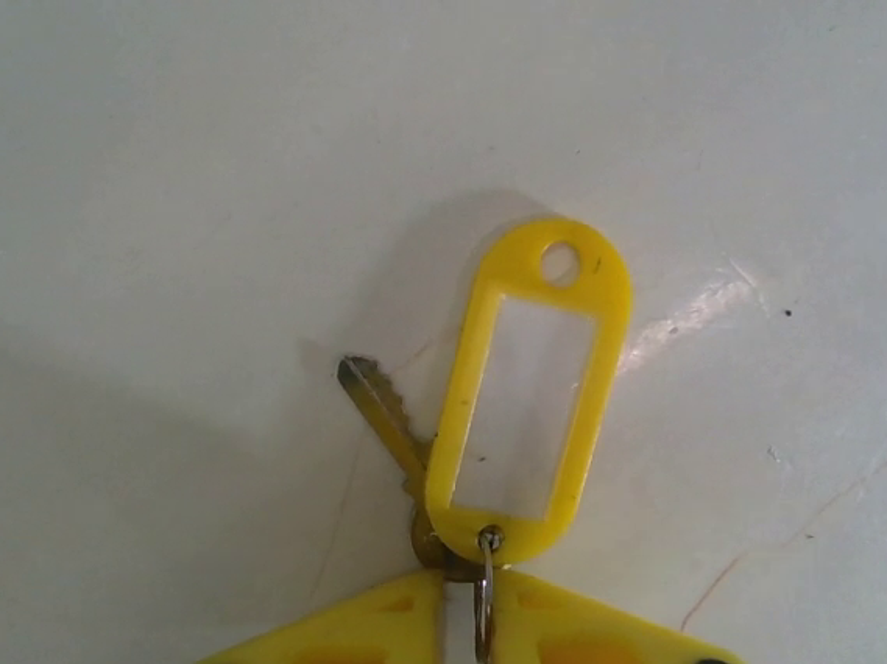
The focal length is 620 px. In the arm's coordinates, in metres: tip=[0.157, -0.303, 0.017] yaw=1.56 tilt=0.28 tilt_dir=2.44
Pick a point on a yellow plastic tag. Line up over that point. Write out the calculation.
Yellow plastic tag: at (510, 279)
Where the gripper would land: (464, 596)
Offset right in the image ≈ 0.005 m
Offset up in the image ≈ 0.049 m
Image right, in the arm's axes = (cos(yaw), sin(yaw)) = (cos(1.56), sin(1.56)) = (0.011, 1.000)
Image up, in the arm's axes = (-sin(yaw), cos(yaw)) = (-1.000, 0.011)
Move = offset right * image right + offset up * image up = 0.005 * (0.011, 1.000) + 0.049 * (-1.000, 0.011) = (-0.049, 0.006) m
Target = tip + move = (0.157, -0.303) + (-0.049, 0.006) = (0.108, -0.297) m
Distance to move = sqrt((-0.049)^2 + 0.006^2) = 0.049 m
Lined up before moving (within 0.02 m)? 0.049 >= 0.02, so no
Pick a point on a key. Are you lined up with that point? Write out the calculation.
Key: at (381, 409)
Where the gripper would land: (464, 596)
Offset right in the image ≈ -0.011 m
Offset up in the image ≈ 0.032 m
Image right, in the arm's axes = (cos(yaw), sin(yaw)) = (cos(1.56), sin(1.56)) = (0.011, 1.000)
Image up, in the arm's axes = (-sin(yaw), cos(yaw)) = (-1.000, 0.011)
Move = offset right * image right + offset up * image up = -0.011 * (0.011, 1.000) + 0.032 * (-1.000, 0.011) = (-0.032, -0.011) m
Target = tip + move = (0.157, -0.303) + (-0.032, -0.011) = (0.125, -0.314) m
Distance to move = sqrt((-0.032)^2 + (-0.011)^2) = 0.034 m
Lined up (within 0.02 m)? 0.034 >= 0.02, so no
